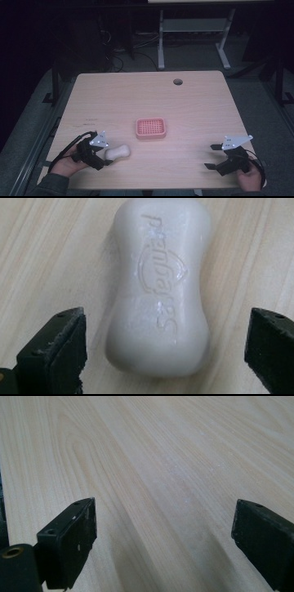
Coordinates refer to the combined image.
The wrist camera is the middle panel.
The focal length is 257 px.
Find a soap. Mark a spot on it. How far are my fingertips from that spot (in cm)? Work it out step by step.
Where the fingertips would meet: at (166, 326), depth ≈ 11.4 cm
Soap: at (162, 282), depth ≈ 11.6 cm
Forward = object depth − fingertip depth = 11.6 − 11.4 = 0.2 cm
Right of the fingertips ≈ -0.1 cm
Down from the fingertips ≈ -2.0 cm
Total distance = √(forward² + right² + down²) = √(0.2² + (-0.1)² + (-2.0)²) = 2.0 cm
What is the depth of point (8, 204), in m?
0.165
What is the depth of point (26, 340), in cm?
14.6
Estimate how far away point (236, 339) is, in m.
0.138
